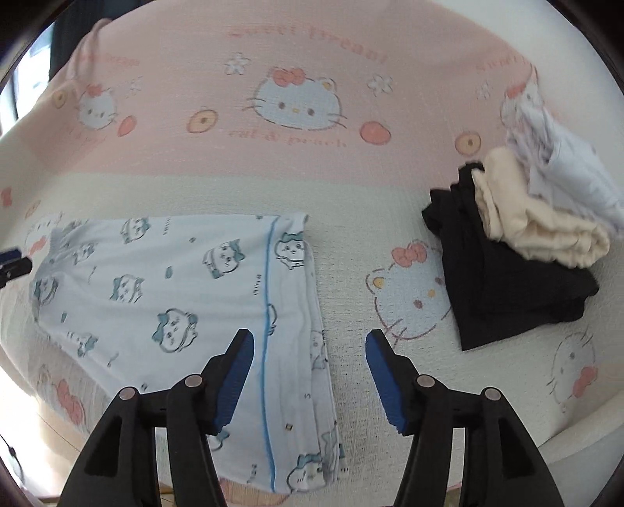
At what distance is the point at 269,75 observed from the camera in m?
0.375

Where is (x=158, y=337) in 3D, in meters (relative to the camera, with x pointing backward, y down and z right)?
(-0.152, 0.051, -0.118)

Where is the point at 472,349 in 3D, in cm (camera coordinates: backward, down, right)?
(-20.0, 8.1, 16.5)

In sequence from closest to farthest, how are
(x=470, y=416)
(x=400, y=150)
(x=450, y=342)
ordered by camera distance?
1. (x=470, y=416)
2. (x=450, y=342)
3. (x=400, y=150)

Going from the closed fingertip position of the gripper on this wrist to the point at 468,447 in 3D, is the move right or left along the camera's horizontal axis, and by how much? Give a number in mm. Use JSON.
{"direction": "right", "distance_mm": 50}

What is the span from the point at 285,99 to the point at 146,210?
0.354 m

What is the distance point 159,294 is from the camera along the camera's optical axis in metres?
0.173

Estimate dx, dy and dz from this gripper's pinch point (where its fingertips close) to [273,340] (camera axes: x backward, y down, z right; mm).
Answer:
(-36, 13, -29)

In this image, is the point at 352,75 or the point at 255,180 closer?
the point at 255,180

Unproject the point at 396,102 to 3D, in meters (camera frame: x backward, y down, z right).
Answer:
(-0.438, -0.394, 0.197)

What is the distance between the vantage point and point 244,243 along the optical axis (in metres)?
0.210

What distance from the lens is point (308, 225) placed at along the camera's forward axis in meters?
0.240

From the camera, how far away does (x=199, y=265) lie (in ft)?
0.638

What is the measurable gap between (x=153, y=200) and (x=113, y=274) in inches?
4.42

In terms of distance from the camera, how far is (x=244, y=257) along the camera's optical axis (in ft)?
0.668

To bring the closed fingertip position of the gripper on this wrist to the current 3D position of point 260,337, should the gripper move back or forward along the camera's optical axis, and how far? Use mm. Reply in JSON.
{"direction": "forward", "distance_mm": 36}

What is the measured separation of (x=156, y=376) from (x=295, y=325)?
0.370 feet

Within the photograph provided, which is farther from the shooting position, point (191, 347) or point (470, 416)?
point (191, 347)

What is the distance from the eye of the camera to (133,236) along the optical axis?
20.6 cm

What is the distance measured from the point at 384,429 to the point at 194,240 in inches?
9.17

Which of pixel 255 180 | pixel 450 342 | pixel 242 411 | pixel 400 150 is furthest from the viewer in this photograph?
pixel 400 150

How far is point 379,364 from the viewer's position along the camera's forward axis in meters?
0.093

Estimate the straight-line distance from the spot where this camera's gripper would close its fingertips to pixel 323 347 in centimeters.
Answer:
4.4

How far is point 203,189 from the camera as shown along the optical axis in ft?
0.846

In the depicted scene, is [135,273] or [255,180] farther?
[255,180]

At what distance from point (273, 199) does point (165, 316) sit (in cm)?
16.7

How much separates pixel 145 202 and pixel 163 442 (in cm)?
26.2
